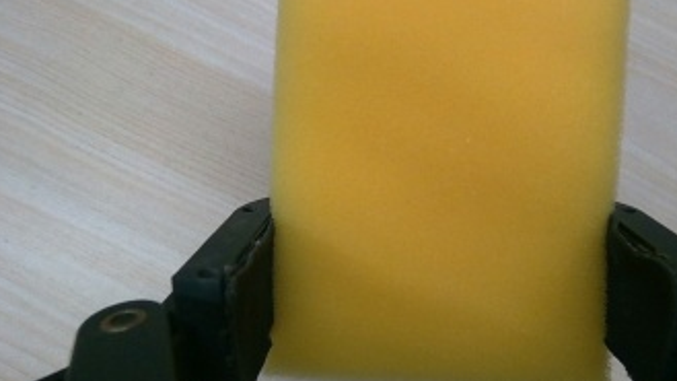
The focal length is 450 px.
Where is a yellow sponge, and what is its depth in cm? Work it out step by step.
Location: (451, 48)
Edge pixels: (273, 153), (614, 172)
Apparent size = √((614 - 273)² + (172 - 153)²) = 342 px
Real size ≈ 6.8 cm
Distance = focal length × real size / apparent size = 450 × 6.8 / 342 = 8.9 cm
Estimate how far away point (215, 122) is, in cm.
17.8
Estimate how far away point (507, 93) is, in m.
0.09
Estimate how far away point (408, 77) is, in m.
0.09
